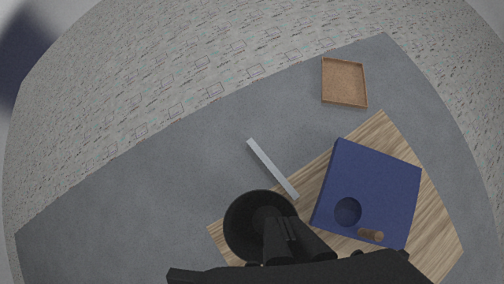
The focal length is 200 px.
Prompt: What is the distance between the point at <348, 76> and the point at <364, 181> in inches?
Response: 7

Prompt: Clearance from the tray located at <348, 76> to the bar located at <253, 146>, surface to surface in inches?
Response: 5

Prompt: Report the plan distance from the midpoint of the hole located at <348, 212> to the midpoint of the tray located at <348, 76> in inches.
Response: 8

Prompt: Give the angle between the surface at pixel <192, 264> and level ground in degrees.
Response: 0

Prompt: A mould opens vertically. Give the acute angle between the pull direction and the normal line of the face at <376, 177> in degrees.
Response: 0

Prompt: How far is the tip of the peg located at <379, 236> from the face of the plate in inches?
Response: 2

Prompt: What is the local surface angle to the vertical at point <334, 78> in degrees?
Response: 90

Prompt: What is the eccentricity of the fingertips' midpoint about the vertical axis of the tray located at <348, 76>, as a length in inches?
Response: 10

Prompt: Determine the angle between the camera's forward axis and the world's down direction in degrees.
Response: 20

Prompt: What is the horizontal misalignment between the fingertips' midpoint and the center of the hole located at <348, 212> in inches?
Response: 4

